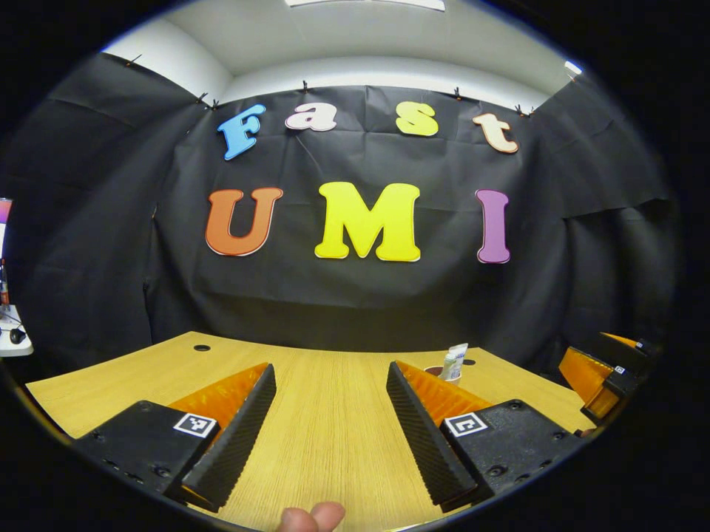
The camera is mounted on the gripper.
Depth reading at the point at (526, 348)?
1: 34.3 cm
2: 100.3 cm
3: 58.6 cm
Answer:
3: 58.6 cm
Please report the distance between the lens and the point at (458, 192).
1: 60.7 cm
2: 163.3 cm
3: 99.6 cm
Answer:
1: 60.7 cm
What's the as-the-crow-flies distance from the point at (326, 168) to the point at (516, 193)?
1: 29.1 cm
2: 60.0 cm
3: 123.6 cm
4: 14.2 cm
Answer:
2: 60.0 cm
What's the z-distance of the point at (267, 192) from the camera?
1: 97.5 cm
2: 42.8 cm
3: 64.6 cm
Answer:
3: 64.6 cm
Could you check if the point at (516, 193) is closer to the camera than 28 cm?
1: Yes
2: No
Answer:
2: No
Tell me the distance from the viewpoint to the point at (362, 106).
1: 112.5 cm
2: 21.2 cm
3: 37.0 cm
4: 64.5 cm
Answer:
4: 64.5 cm
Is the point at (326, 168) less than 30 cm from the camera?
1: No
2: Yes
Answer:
1: No
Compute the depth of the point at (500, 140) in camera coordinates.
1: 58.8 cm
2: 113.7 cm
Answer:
1: 58.8 cm
